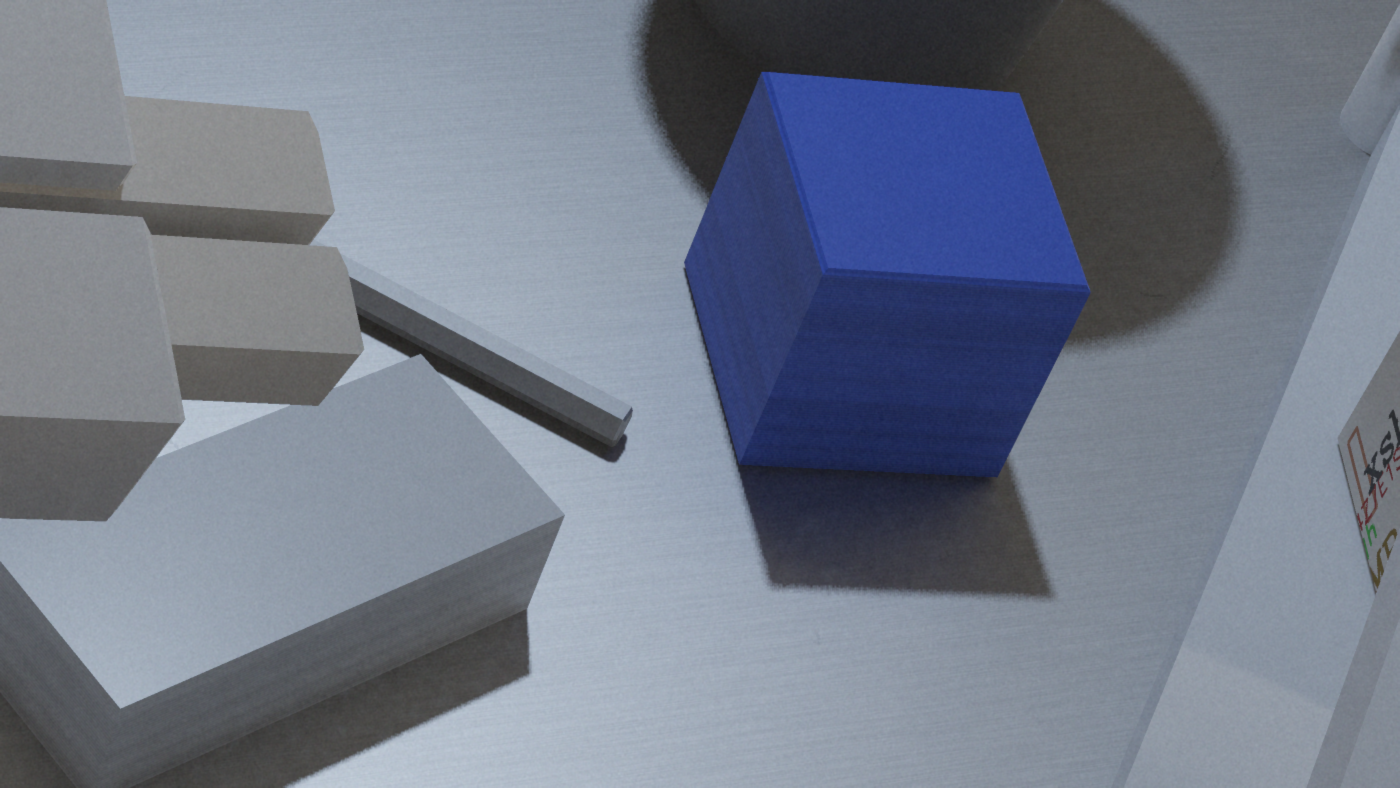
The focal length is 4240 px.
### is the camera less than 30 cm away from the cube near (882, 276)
No.

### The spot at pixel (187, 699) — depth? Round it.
55 cm.

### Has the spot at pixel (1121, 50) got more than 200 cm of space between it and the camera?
No.

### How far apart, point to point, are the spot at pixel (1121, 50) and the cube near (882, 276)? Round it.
14 cm.

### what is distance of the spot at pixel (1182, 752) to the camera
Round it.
60 cm.

